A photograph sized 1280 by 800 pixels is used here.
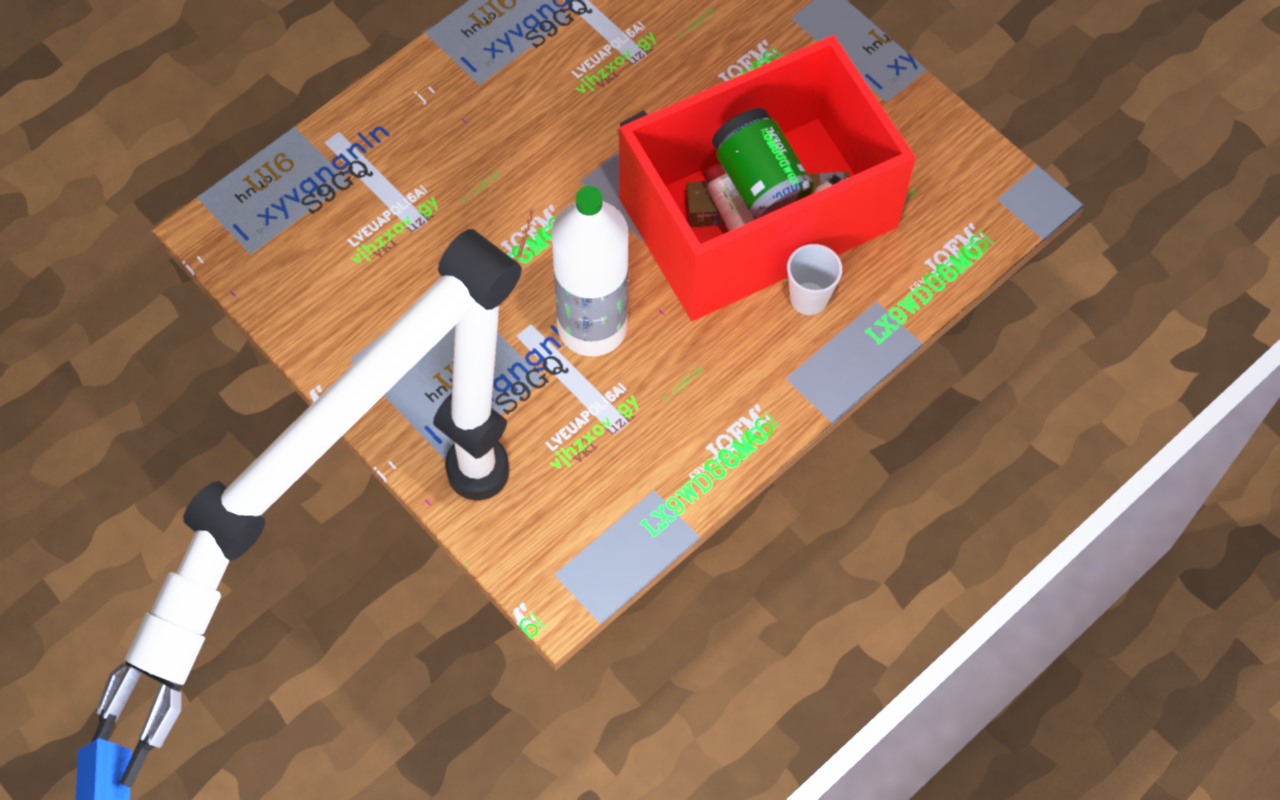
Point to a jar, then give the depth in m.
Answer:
(761, 162), 2.379 m

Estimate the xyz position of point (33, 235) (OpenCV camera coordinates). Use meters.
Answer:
(-0.988, -0.268, 3.224)

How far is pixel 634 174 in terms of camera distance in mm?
2433

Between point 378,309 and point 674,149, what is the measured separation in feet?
1.389

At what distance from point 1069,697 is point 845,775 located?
96.3 centimetres

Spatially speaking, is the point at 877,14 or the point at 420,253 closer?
the point at 420,253

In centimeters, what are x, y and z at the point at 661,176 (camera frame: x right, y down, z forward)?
(2.8, -28.6, 253.6)

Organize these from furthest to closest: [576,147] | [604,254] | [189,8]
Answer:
[189,8], [576,147], [604,254]

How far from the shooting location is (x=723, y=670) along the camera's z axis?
2.927m

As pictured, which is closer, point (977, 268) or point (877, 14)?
point (977, 268)

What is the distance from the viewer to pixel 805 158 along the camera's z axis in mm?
2583

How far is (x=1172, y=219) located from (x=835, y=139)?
919mm

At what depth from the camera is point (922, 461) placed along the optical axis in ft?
10.078

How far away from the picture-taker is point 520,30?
2.667 meters

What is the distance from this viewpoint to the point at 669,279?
249.5cm

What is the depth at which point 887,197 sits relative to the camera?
245.0 cm

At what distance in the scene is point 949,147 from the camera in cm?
259.6

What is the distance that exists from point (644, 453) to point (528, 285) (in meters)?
0.273
